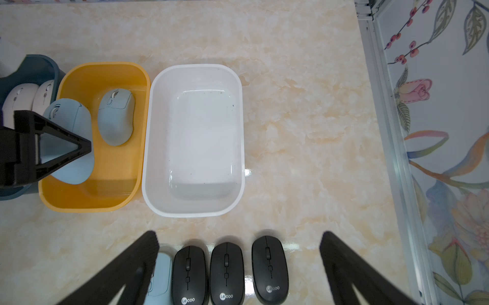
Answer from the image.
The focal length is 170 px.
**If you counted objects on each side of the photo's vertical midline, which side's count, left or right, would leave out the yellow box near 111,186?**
right

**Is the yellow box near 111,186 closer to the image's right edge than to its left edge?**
no

